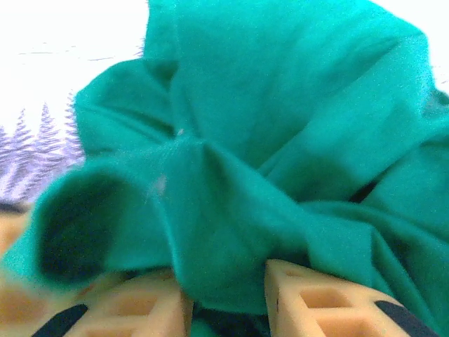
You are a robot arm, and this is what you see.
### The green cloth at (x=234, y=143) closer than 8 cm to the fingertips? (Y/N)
Y

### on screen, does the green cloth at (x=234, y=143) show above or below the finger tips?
above

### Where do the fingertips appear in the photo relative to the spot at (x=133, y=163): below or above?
below

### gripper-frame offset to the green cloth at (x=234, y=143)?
right by 0.3 cm, up by 2.6 cm, forward by 5.7 cm

